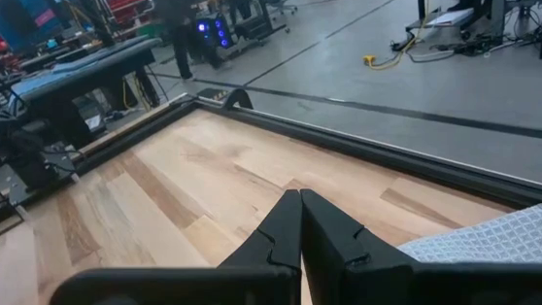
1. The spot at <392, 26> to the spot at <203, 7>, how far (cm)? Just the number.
272.5
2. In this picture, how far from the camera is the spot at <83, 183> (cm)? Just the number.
62.7
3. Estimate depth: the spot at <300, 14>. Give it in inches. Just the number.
210.9
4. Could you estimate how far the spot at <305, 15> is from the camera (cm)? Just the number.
524.8
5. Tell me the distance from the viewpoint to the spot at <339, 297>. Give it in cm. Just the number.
6.5
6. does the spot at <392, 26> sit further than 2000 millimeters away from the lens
Yes
